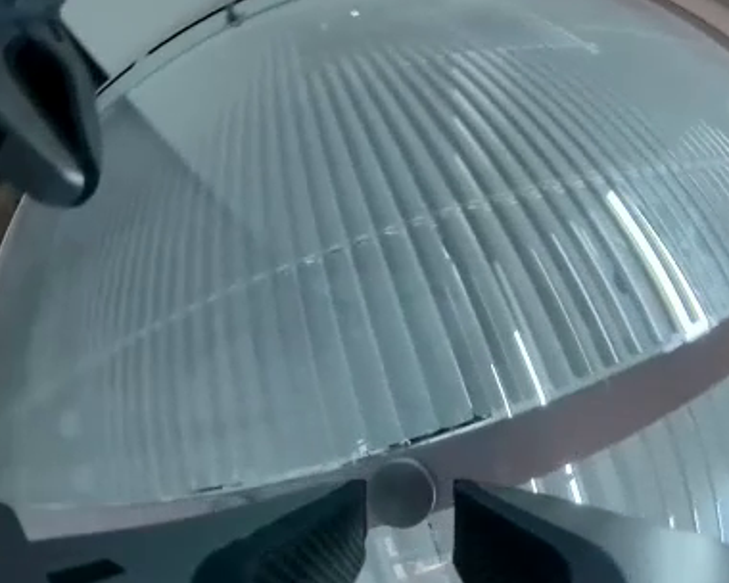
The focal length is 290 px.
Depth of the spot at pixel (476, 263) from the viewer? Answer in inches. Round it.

8

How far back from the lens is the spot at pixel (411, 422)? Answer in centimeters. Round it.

15

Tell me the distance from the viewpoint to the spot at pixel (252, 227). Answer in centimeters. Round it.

27

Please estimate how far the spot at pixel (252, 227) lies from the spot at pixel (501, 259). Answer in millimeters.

217

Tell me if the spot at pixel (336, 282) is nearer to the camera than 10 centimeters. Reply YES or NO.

NO

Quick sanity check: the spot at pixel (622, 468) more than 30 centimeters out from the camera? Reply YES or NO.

NO

